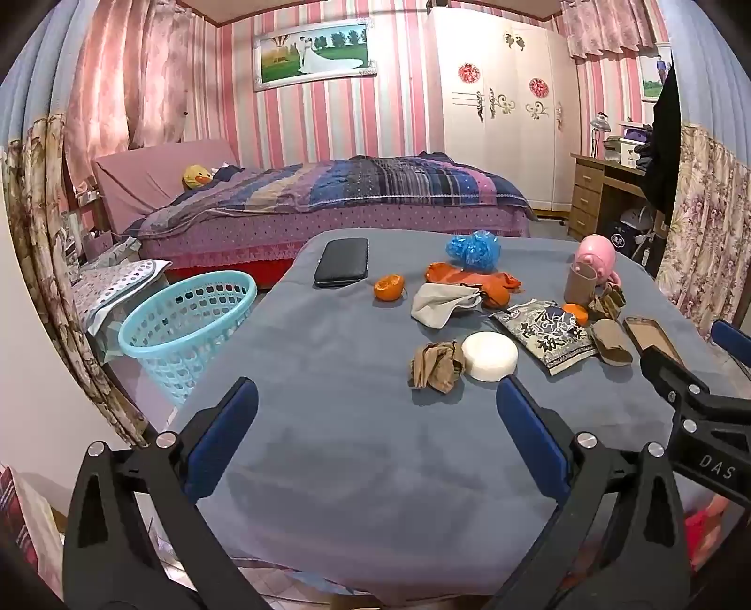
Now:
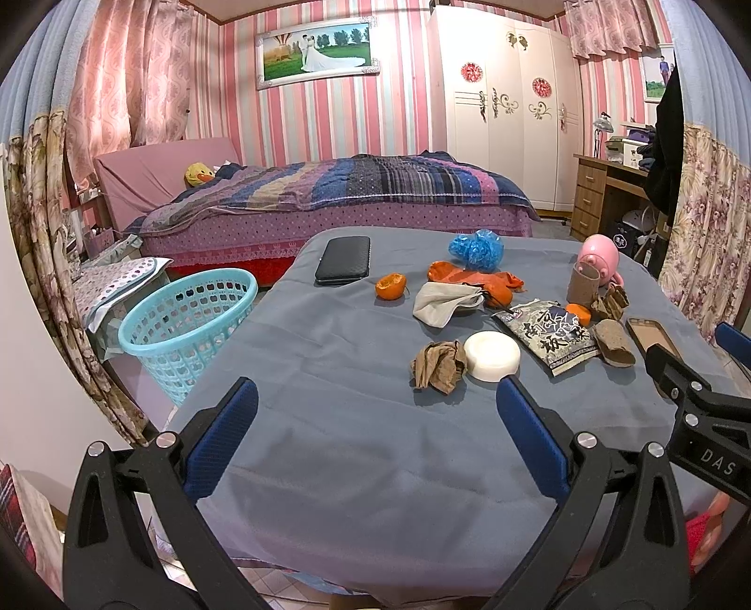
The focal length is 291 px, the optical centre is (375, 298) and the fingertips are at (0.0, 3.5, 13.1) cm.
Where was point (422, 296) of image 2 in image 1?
[420, 297]
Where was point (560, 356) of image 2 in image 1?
[558, 355]
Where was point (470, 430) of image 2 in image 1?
[469, 429]
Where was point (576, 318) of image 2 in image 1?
[573, 317]
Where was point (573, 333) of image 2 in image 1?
[570, 333]
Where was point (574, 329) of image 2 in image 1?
[571, 329]
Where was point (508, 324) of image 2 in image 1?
[505, 324]
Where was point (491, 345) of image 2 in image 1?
[489, 345]
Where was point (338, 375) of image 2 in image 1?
[337, 375]
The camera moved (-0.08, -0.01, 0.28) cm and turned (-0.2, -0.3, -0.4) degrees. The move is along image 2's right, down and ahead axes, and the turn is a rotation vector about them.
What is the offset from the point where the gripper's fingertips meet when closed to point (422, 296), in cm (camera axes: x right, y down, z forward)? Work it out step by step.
Match in image 1: (420, 297)
Lens distortion: small
Without the rotation = (420, 297) rotated by (0.2, 0.3, 0.4) degrees = (422, 296)
Shift in x = 422 - 422 = 0 px, too small to triangulate
Estimated depth ~ 34.9 cm
Right of the camera = (x - centre x) * depth / focal length = (422 - 375) * 34.9 / 291 = 5.6 cm
Down from the camera = (y - centre y) * depth / focal length = (296 - 298) * 34.9 / 291 = -0.2 cm
From the fingertips = (right, down, depth) - fingertips = (5.6, -0.2, 34.9) - (0.0, 3.5, 13.1) = (5.6, -3.7, 21.8) cm
Would closing now pinch that exact spot? no
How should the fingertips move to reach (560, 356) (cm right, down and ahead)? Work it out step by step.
Match in image 1: (558, 355)
Lens distortion: too large to triangulate
Estimated depth ~ 24.5 cm
Right of the camera ~ 18.6 cm
Down from the camera ~ 5.8 cm
From the fingertips = (right, down, depth) - fingertips = (18.6, 5.8, 24.5) - (0.0, 3.5, 13.1) = (18.6, 2.3, 11.4) cm
Would closing now pinch that exact spot? no
